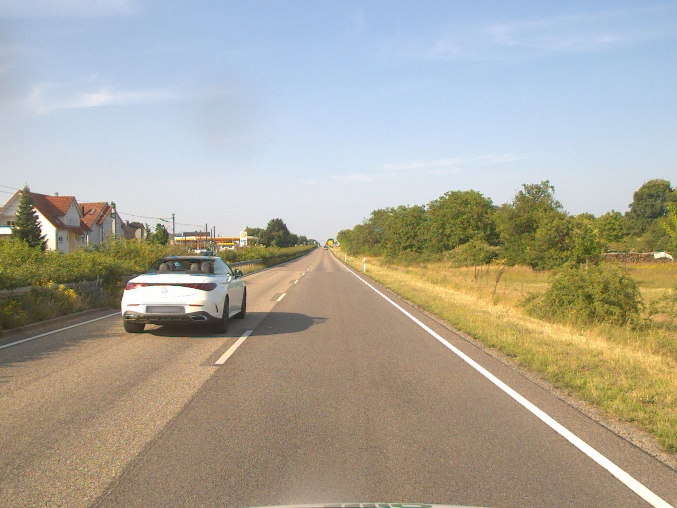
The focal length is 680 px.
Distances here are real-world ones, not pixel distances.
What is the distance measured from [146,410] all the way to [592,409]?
4.50 meters

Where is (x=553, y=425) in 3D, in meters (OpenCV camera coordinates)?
(1.92, 1.46, 6.12)

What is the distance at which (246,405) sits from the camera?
6.75 metres

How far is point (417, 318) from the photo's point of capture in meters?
15.8

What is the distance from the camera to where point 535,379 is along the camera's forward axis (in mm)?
8655

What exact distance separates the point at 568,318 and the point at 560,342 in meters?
8.54

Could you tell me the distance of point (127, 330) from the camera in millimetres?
11712

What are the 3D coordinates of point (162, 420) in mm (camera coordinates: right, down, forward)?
(-1564, 1414, 6099)

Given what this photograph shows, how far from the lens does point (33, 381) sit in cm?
785

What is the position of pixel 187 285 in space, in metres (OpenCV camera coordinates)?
(-2.40, 0.48, 10.85)

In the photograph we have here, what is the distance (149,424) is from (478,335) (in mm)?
8078

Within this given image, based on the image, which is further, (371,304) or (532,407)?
(371,304)

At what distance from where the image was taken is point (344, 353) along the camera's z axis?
1020cm

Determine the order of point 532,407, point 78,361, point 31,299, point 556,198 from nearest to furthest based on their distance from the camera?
point 532,407
point 78,361
point 31,299
point 556,198

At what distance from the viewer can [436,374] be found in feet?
28.3

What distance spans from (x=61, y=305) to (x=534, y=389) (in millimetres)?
10534

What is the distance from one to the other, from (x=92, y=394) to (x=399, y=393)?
3271 mm

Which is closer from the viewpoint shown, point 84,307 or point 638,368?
point 638,368

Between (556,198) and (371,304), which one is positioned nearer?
(371,304)

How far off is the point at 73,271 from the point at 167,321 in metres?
7.07

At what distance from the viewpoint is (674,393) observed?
7.89 meters

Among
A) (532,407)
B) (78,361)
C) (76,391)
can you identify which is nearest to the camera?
(532,407)

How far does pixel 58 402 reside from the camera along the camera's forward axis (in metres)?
6.84
